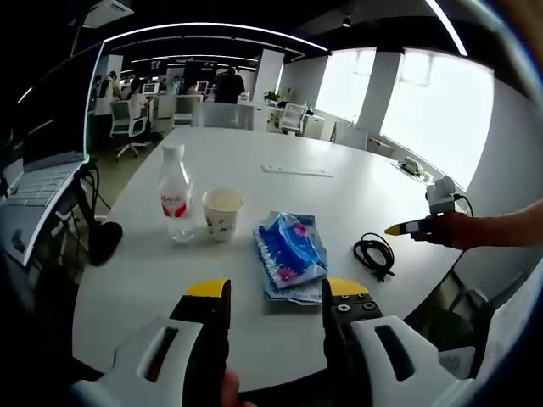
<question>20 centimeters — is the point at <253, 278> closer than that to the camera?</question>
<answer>no</answer>
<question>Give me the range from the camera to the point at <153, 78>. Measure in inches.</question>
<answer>87.9</answer>
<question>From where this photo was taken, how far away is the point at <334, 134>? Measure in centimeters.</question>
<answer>156.7</answer>
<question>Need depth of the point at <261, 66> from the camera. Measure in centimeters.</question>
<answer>477.5</answer>
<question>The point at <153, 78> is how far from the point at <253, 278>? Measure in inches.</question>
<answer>157.0</answer>
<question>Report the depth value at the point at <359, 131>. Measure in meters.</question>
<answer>1.642</answer>
